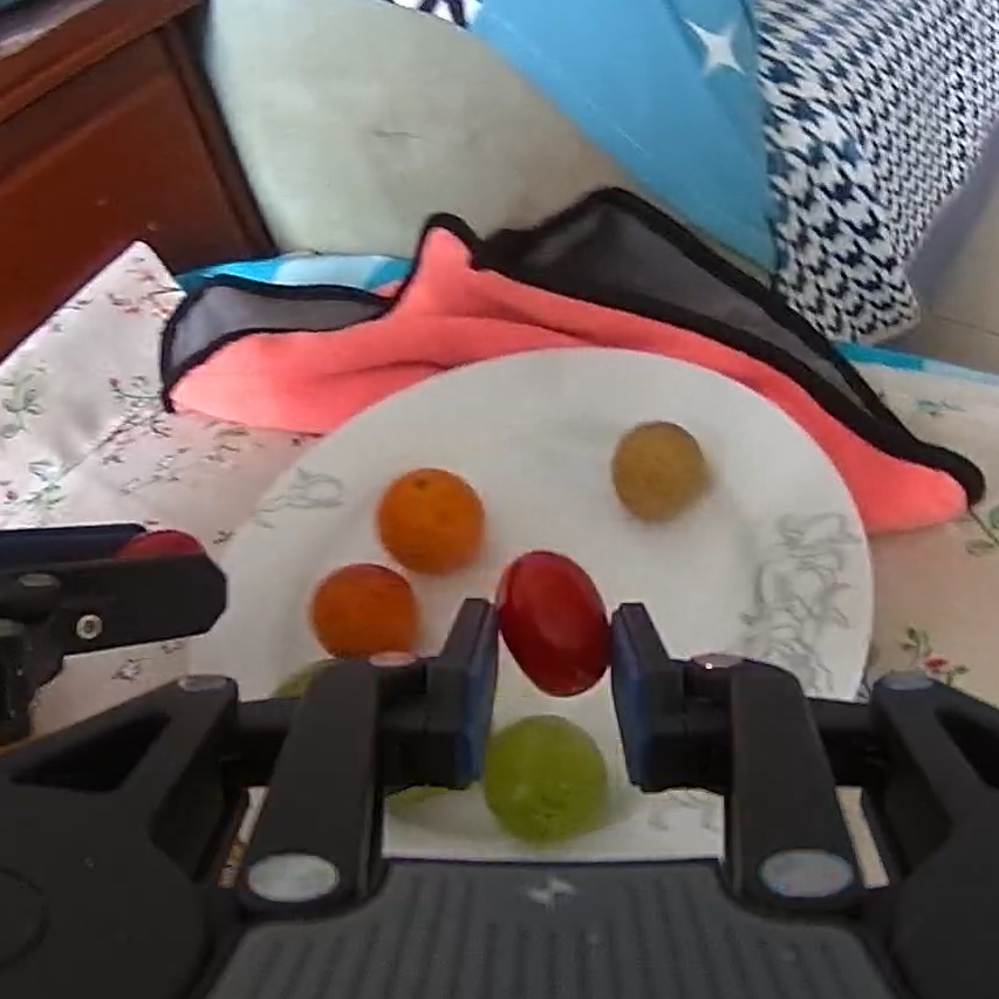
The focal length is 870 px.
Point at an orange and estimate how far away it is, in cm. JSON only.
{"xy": [432, 508], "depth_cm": 25.9}
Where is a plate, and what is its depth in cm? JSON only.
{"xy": [765, 572], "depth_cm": 23.7}
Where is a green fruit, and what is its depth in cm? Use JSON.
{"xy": [544, 767], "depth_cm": 18.6}
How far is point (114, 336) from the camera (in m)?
0.412
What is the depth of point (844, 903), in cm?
5.4
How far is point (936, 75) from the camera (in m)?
0.576
